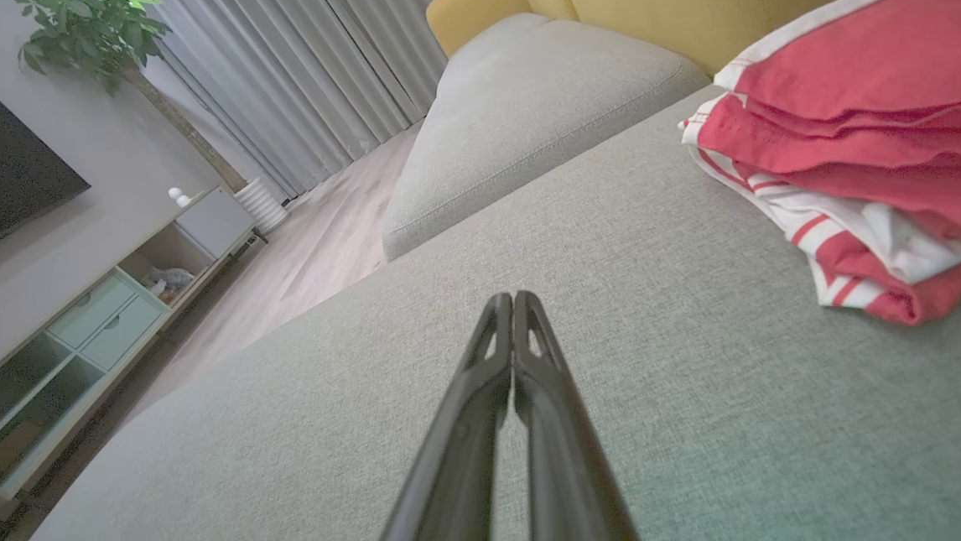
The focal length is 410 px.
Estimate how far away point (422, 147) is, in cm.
86.6
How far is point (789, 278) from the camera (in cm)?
17.4
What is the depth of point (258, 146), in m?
3.539
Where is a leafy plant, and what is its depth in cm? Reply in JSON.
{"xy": [89, 13], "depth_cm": 225.7}
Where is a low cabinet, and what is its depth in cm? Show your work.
Position in the image: (98, 314)
Endpoints: (54, 315), (121, 375)
Size in pixels = √((121 - 54)² + (375 - 315)²) = 90 px
True size ≈ 35.1 cm
Distance = focal length · true size / size in pixels = 410 · 35.1 / 90 = 159.9 cm
